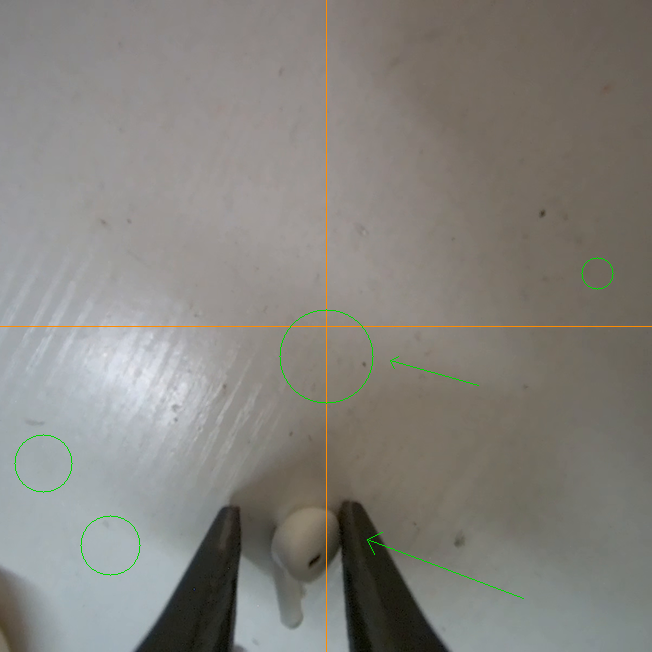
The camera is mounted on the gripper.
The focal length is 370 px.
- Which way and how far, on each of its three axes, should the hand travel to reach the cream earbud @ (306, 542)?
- 0.5 cm to the right, 0.2 cm down and 0.3 cm back to get there.
